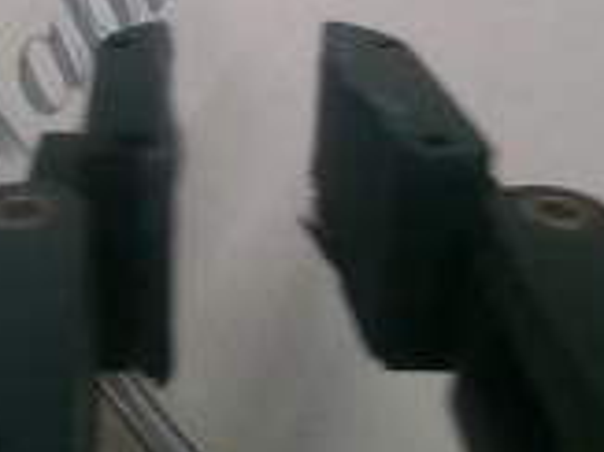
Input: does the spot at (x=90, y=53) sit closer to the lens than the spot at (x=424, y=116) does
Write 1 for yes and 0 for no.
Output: 0
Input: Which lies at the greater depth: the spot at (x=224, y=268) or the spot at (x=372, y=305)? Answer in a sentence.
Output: In this photo, of the spot at (x=224, y=268) and the spot at (x=372, y=305), the more distant one is the spot at (x=224, y=268).
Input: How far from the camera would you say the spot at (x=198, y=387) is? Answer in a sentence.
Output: The distance from the camera to the spot at (x=198, y=387) is 12.3 cm.
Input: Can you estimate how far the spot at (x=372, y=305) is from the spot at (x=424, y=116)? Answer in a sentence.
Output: The Euclidean distance from the spot at (x=424, y=116) to the spot at (x=372, y=305) measures 2.1 cm.
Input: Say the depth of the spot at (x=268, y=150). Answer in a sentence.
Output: In camera coordinates, the spot at (x=268, y=150) has a depth of 13.2 cm.
